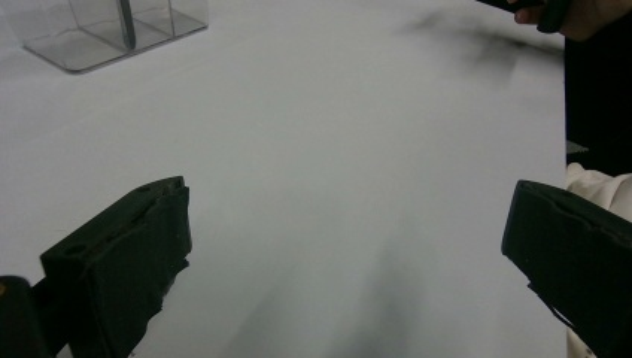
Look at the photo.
Question: Where in the image do you see the organiser, and how far from the camera (in inches)?
Answer: <112, 29>, 9 inches

Question: The spot at pixel <449, 124>: more than 8 inches from the lens or not? Return a boolean.
Answer: true

